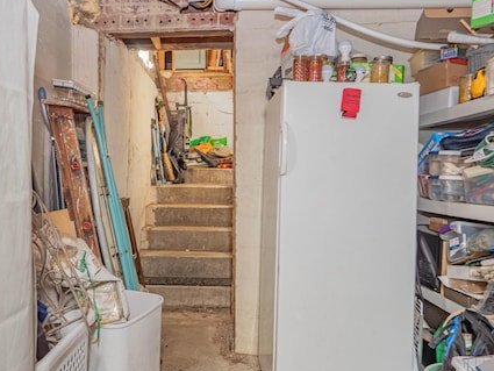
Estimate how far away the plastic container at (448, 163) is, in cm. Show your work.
Edges: (426, 163), (468, 164)
Actual size ≈ 20.1 cm
Size in pixels = sqrt((468 - 426)^2 + (164 - 163)^2) = 42 px
Focal length ≈ 360 px
Depth = focal length * actual size / size in pixels = 360 * 20.1 / 42 = 172.3 cm
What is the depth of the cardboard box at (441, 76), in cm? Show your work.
Edges: (415, 79), (467, 66)
Actual size ≈ 26.7 cm
Size in pixels = sqrt((467 - 415)^2 + (79 - 66)^2) = 54 px
Depth = focal length * actual size / size in pixels = 360 * 26.7 / 54 = 178.0 cm
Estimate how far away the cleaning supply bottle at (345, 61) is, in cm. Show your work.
Edges: (345, 40), (345, 81)
Actual size ≈ 21.4 cm
Size in pixels = 81 - 40 = 41 px
Depth = focal length * actual size / size in pixels = 360 * 21.4 / 41 = 187.9 cm
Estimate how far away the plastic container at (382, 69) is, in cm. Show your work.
Edges: (382, 56), (382, 83)
Actual size ≈ 13.6 cm
Size in pixels = 83 - 56 = 27 px
Depth = focal length * actual size / size in pixels = 360 * 13.6 / 27 = 181.3 cm
